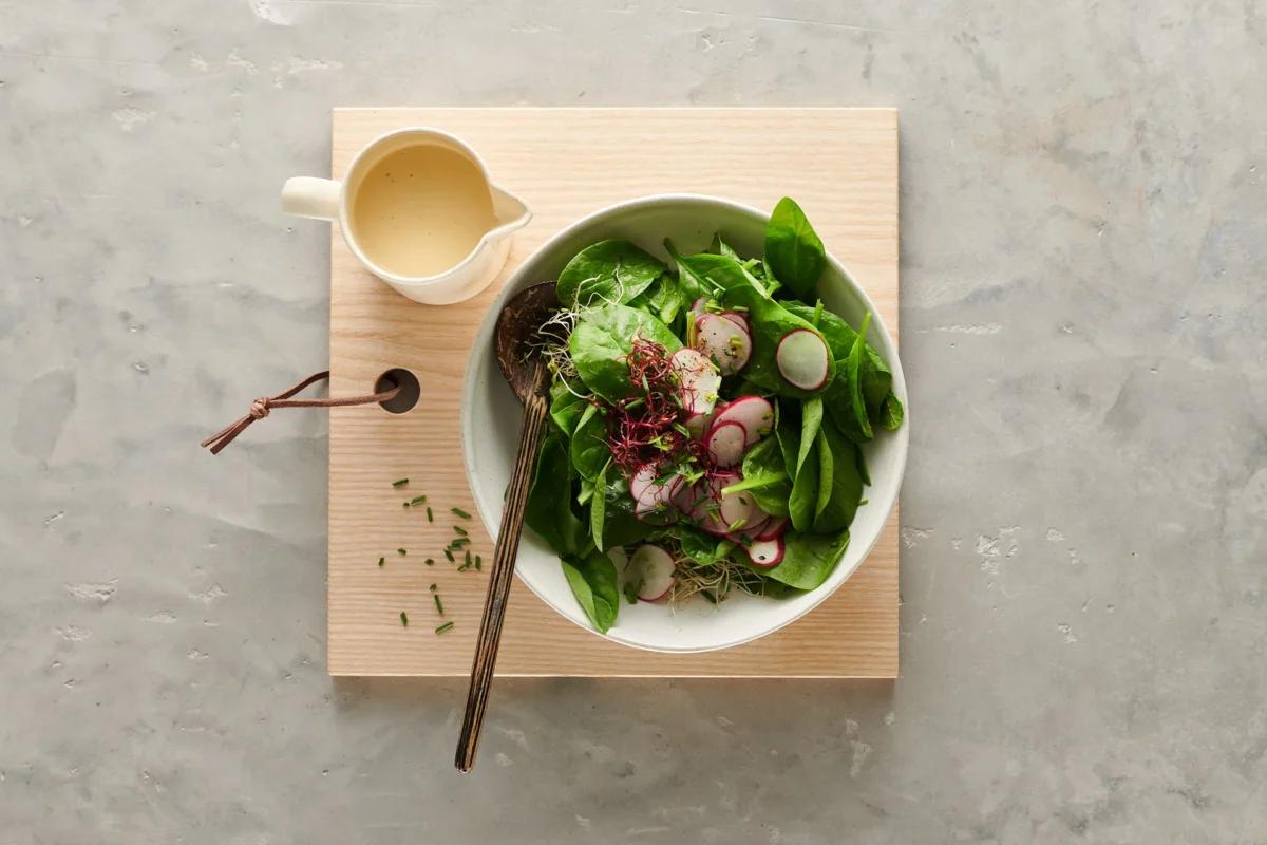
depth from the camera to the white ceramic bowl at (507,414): 84.2 centimetres
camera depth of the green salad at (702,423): 78.9 centimetres
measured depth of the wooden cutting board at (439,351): 87.5 centimetres
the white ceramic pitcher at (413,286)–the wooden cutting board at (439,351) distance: 6.7 centimetres
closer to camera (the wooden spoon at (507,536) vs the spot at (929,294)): the wooden spoon at (507,536)
